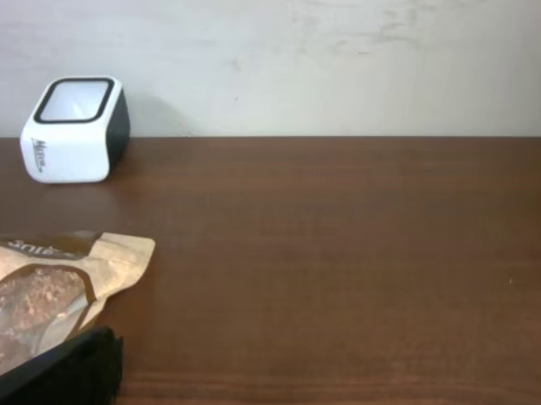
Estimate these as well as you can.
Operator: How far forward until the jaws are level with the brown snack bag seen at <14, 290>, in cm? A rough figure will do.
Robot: 17 cm.
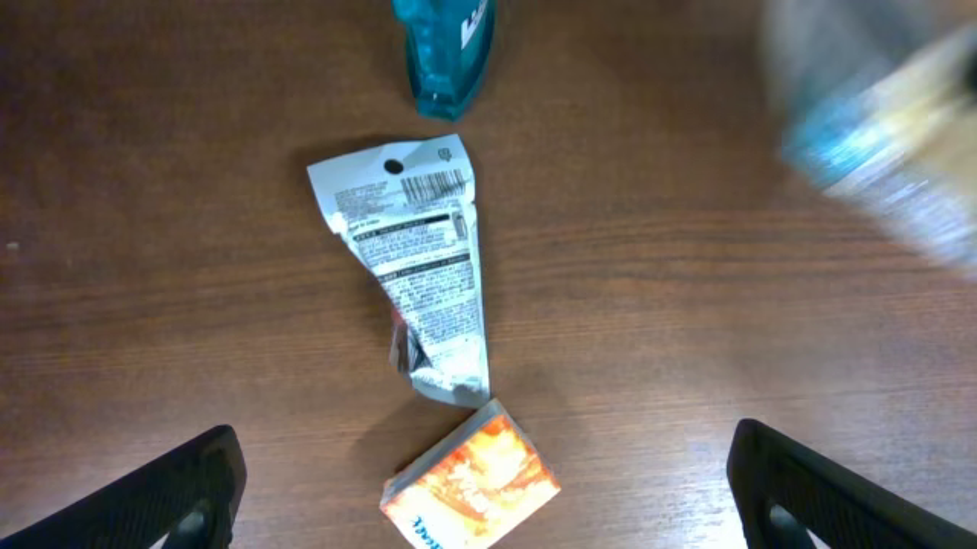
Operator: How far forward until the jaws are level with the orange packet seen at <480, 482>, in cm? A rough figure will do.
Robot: 10 cm.
